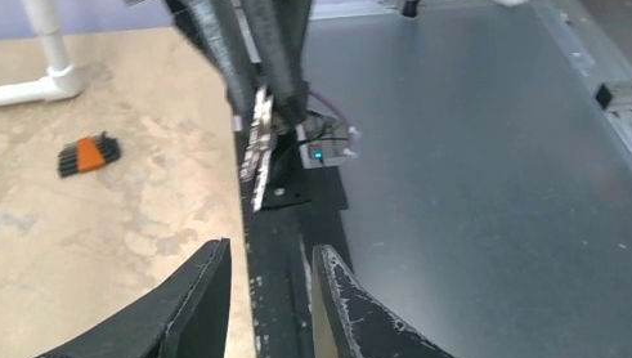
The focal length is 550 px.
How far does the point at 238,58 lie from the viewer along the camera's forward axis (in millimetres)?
142

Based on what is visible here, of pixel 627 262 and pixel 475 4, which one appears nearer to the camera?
pixel 627 262

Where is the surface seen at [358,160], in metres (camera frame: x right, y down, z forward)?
(0.052, -0.024, 0.696)

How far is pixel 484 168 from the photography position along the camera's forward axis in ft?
2.293

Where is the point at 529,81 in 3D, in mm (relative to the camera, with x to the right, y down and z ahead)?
(309, -141, 805)

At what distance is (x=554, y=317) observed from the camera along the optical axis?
577mm

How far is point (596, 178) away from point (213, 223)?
47.6 centimetres

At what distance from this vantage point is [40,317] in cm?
55.4

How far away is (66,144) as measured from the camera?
27.40 inches

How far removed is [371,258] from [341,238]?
39mm

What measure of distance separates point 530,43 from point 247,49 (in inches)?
32.21

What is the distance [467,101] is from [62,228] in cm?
54.7

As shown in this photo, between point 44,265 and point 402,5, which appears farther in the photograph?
point 402,5

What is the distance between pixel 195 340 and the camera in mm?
90

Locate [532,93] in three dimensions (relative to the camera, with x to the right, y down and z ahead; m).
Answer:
(0.306, -0.122, 0.790)

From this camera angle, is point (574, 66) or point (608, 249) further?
point (574, 66)

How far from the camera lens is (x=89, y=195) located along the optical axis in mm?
650

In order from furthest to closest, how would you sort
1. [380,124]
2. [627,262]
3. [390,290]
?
[380,124], [627,262], [390,290]

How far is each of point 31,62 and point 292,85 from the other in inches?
30.92

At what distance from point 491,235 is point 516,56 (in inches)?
13.40

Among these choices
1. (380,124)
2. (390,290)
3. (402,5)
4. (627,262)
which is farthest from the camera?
(402,5)

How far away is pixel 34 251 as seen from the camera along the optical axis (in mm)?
600

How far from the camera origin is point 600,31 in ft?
2.910
